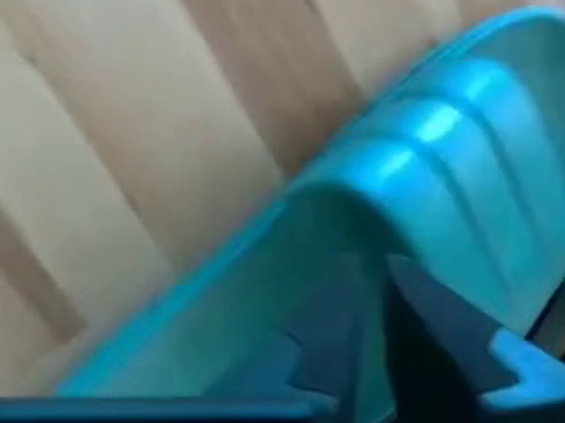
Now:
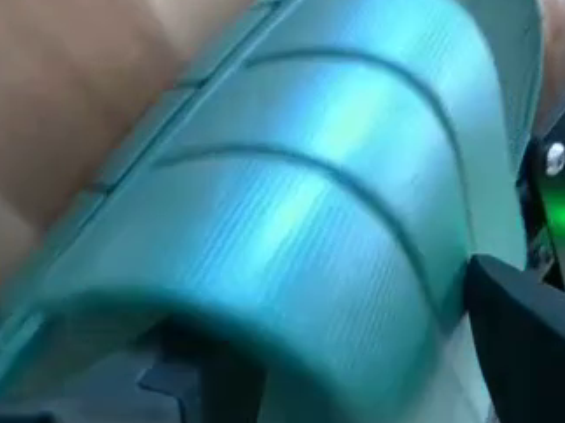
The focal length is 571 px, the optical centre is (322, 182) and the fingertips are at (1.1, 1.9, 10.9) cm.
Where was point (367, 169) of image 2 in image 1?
[442, 151]
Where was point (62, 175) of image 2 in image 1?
[299, 151]
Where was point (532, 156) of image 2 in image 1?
out of view
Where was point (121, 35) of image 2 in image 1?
[334, 83]
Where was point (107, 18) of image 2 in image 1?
[327, 74]
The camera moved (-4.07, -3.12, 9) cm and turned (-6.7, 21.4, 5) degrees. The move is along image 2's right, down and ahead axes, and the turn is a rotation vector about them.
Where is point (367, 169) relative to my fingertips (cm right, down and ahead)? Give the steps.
Match in image 1: (442, 151)
Lens distortion: small
Without the rotation = (442, 151) rotated by (6.7, -21.4, -5) degrees = (220, 82)
Disparity in x = 220 - 367 = -147 px
Pixels from centre = 220 - 322 = -102 px
Depth = (focal length × move right - pixels from centre × move ahead) / disparity = (571 × (-4.07) - (-102) × 9) / (-147) = (-2323.97 - (-918)) / (-147) = -1405.97 / (-147) = 9.6 cm
Right of the camera = (x - centre x) × depth / focal length = (367 - 322) × 9.6 / 571 = 0.8 cm
Down from the camera = (y - centre y) × depth / focal length = (169 - 182) × 9.6 / 571 = -0.2 cm
Offset = (right, down, depth) - fingertips = (0.8, -0.2, 9.6) - (1.1, 1.9, 10.9) = (-0.3, -2.1, -1.3) cm
Between the fingers? no
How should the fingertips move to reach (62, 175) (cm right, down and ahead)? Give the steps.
Match in image 1: (299, 151)
Lens distortion: small
Without the rotation = (299, 151) rotated by (6.7, -21.4, -5) degrees = (63, 89)
Disparity in y = 89 - 175 = -86 px
Pixels from centre = 89 - 182 = -93 px
Depth = (focal length × move down - pixels from centre × move ahead) / disparity = (571 × (-3.12) - (-93) × 9) / (-86) = (-1781.52 - (-837)) / (-86) = -944.52 / (-86) = 11.0 cm
Right of the camera = (x - centre x) × depth / focal length = (62 - 322) × 11.0 / 571 = -5.0 cm
Down from the camera = (y - centre y) × depth / focal length = (175 - 182) × 11.0 / 571 = -0.1 cm
Offset = (right, down, depth) - fingertips = (-5.0, -0.1, 11.0) - (1.1, 1.9, 10.9) = (-6.1, -2.0, 0.1) cm
Between the fingers? no
